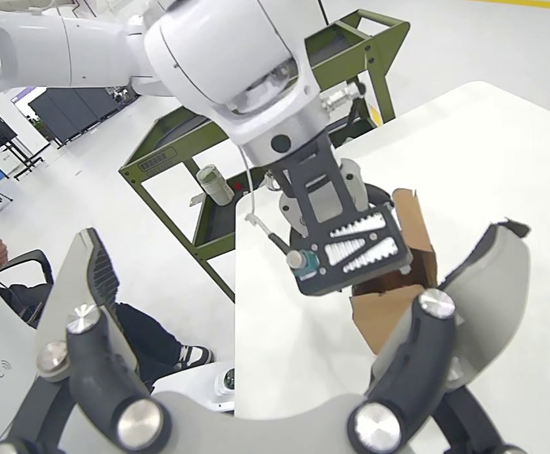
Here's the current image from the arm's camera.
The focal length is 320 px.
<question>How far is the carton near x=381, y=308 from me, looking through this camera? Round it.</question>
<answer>approximately 29 centimetres</answer>
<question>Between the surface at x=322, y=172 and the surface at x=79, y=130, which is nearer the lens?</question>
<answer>the surface at x=322, y=172</answer>
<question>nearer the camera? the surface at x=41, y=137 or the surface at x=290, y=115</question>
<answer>the surface at x=290, y=115</answer>
